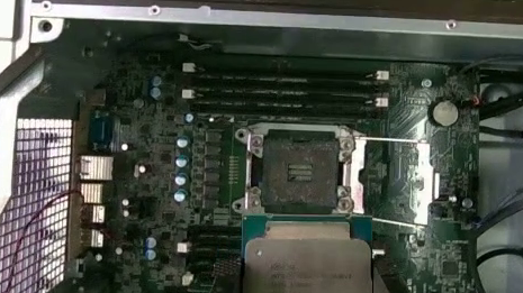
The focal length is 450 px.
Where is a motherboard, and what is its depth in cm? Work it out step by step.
Location: (216, 136)
Opposite edges: (105, 185), (477, 185)
Apparent size = 477 - 105 = 372 px
Physical size ≈ 28.6 cm
Distance from the camera = focal length * physical size / apparent size = 450 * 28.6 / 372 = 34.6 cm
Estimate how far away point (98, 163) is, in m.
0.32
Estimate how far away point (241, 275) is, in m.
0.15
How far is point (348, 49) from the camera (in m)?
0.31
